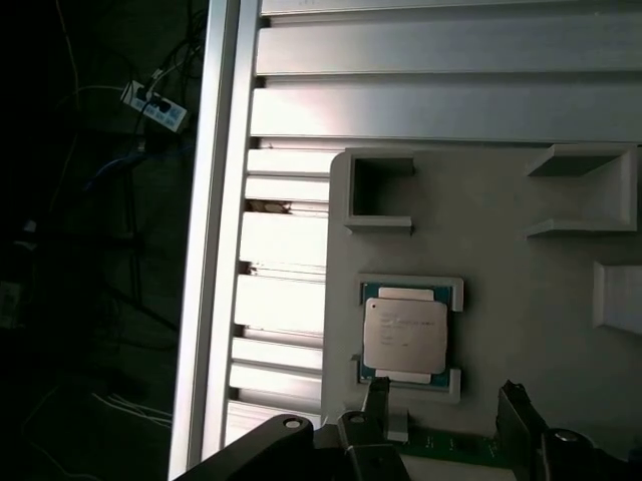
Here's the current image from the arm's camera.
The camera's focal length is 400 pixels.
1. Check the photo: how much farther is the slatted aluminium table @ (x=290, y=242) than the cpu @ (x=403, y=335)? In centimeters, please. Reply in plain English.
In this image, the slatted aluminium table @ (x=290, y=242) is behind the cpu @ (x=403, y=335) by roughly 3.6 cm.
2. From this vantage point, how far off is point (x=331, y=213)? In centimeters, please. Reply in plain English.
The distance from the camera to point (x=331, y=213) comes out to 22.4 cm.
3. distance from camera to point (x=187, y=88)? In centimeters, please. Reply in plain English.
The depth of point (x=187, y=88) is 97.0 cm.
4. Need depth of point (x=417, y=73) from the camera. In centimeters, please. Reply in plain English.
The picture puts point (x=417, y=73) at a depth of 22.6 cm.
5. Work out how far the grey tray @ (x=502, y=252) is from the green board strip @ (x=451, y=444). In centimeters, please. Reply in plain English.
The grey tray @ (x=502, y=252) and the green board strip @ (x=451, y=444) sit about 9.9 cm from each other.
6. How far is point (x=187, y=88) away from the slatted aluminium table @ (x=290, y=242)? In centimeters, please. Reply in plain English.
A straight line from point (x=187, y=88) to the slatted aluminium table @ (x=290, y=242) would be 88.4 cm long.
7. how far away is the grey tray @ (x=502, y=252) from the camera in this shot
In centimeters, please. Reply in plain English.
The distance between the lens and the grey tray @ (x=502, y=252) is 20.2 cm.
